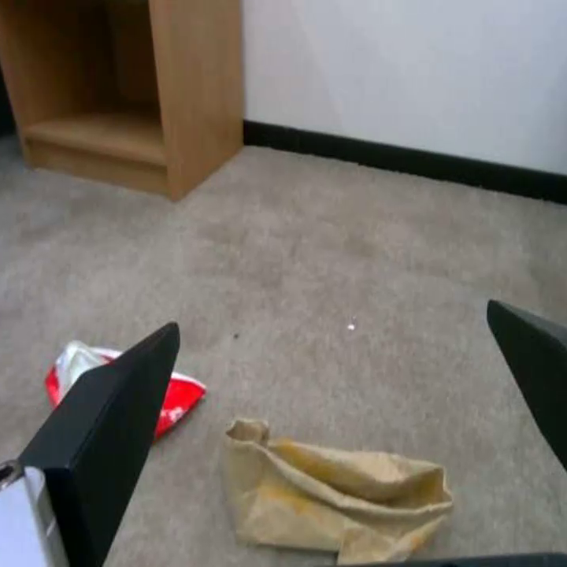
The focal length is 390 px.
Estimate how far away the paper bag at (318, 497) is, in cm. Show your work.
Actual size ≈ 17.5 cm
Edge pixels: (224, 474), (439, 527)
Size in the image = √((439 - 224)² + (527 - 474)²) = 221 px
Distance from the camera = focal length · actual size / size in the image = 390 · 17.5 / 221 = 30.9 cm
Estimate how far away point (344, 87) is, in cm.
90.9
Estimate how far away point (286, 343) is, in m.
0.499
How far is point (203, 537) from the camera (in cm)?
32.7
